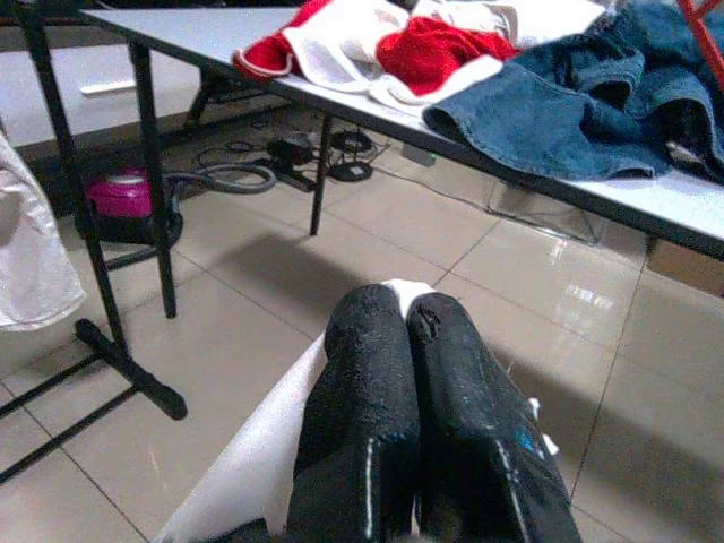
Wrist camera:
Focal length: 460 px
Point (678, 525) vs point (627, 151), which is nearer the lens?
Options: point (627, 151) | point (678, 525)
point (627, 151)
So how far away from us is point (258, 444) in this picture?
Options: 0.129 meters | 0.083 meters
0.083 meters
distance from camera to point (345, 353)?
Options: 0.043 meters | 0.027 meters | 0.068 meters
0.068 meters
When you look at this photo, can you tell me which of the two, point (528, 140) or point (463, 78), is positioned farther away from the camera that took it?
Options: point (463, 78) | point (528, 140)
point (463, 78)
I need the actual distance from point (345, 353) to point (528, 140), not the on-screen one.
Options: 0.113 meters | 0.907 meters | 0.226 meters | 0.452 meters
0.452 meters
